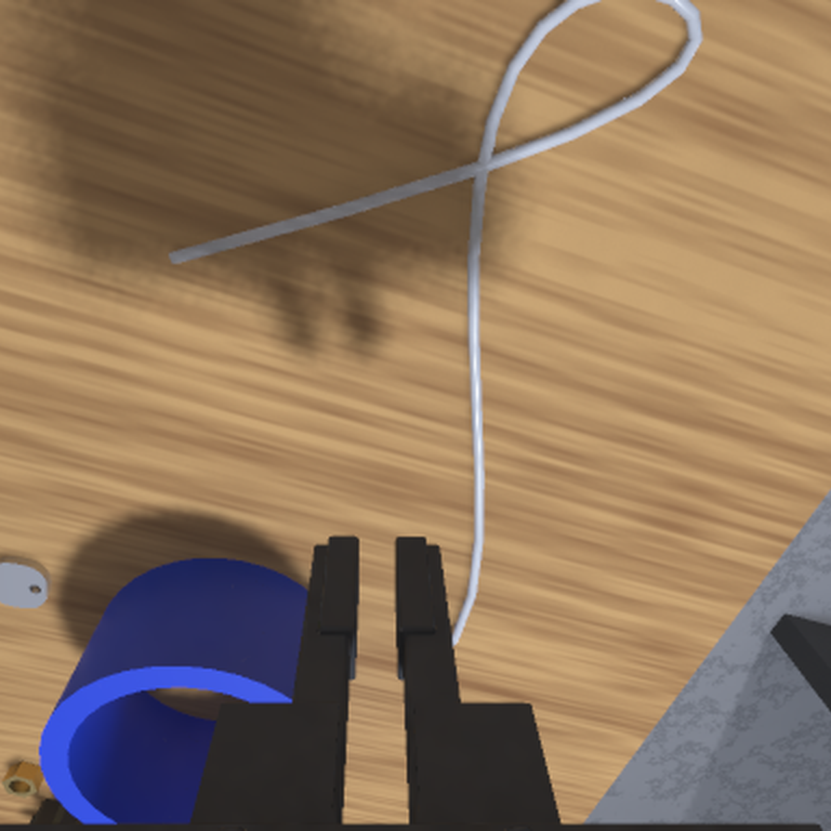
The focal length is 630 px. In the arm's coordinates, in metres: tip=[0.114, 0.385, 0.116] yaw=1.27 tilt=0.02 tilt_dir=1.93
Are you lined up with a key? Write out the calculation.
Key: pixel (1, 581)
Spot straight below the gripper: (374, 426)
Offset right in the image: about -0.130 m
Offset up in the image: about -0.059 m
Image right, in the arm's axes = (cos(yaw), sin(yaw)) = (cos(1.27), sin(1.27)) = (0.296, 0.955)
Image up, in the arm's axes = (-sin(yaw), cos(yaw)) = (-0.955, 0.296)
Move = offset right * image right + offset up * image up = -0.130 * (0.296, 0.955) + (-0.059) * (-0.955, 0.296) = (0.018, -0.142) m
Target = tip + move = (0.114, 0.385) + (0.018, -0.142) = (0.132, 0.243) m
Length of the move = sqrt(0.018^2 + (-0.142)^2) = 0.143 m
Lined up (within 0.02 m)? 0.143 >= 0.02, so no
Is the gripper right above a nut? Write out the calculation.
Nut: pixel (22, 780)
Spot straight below the gripper: (374, 426)
Offset right in the image: about -0.146 m
Offset up in the image: about -0.163 m
Image right, in the arm's axes = (cos(yaw), sin(yaw)) = (cos(1.27), sin(1.27)) = (0.296, 0.955)
Image up, in the arm's axes = (-sin(yaw), cos(yaw)) = (-0.955, 0.296)
Move = offset right * image right + offset up * image up = -0.146 * (0.296, 0.955) + (-0.163) * (-0.955, 0.296) = (0.112, -0.188) m
Target = tip + move = (0.114, 0.385) + (0.112, -0.188) = (0.226, 0.197) m
Length of the move = sqrt(0.112^2 + (-0.188)^2) = 0.219 m
Lined up (within 0.02 m)? 0.219 >= 0.02, so no
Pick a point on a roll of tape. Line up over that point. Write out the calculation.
Roll of tape: pixel (167, 645)
Spot straight below the gripper: (374, 426)
Offset right in the image: about -0.061 m
Offset up in the image: about -0.052 m
Image right, in the arm's axes = (cos(yaw), sin(yaw)) = (cos(1.27), sin(1.27)) = (0.296, 0.955)
Image up, in the arm's axes = (-sin(yaw), cos(yaw)) = (-0.955, 0.296)
Move = offset right * image right + offset up * image up = -0.061 * (0.296, 0.955) + (-0.052) * (-0.955, 0.296) = (0.032, -0.074) m
Target = tip + move = (0.114, 0.385) + (0.032, -0.074) = (0.146, 0.311) m
Length of the move = sqrt(0.032^2 + (-0.074)^2) = 0.081 m
Lined up before moving (within 0.02 m)? 0.081 >= 0.02, so no
